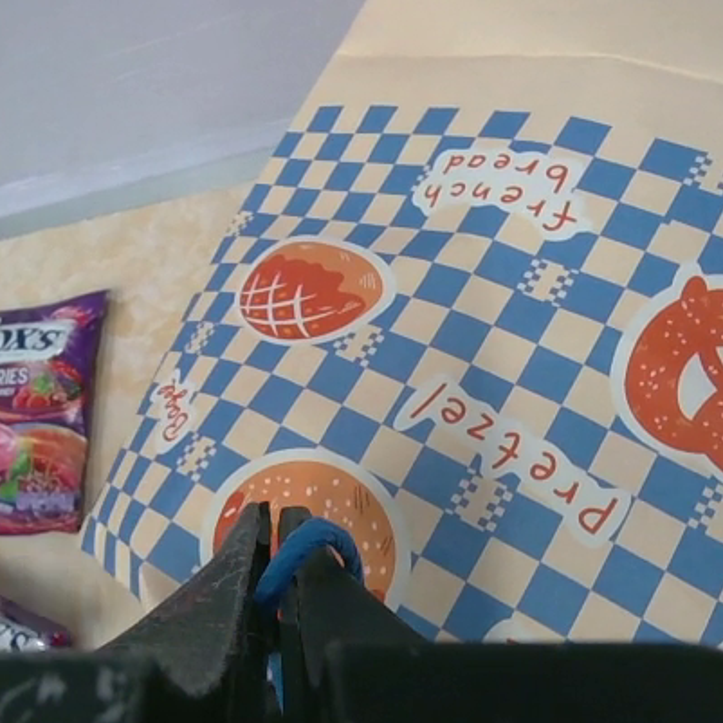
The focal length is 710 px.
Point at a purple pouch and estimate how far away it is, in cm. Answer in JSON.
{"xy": [18, 392], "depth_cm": 46.3}
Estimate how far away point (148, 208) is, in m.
0.491
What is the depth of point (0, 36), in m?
0.394
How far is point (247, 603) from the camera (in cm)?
9.1
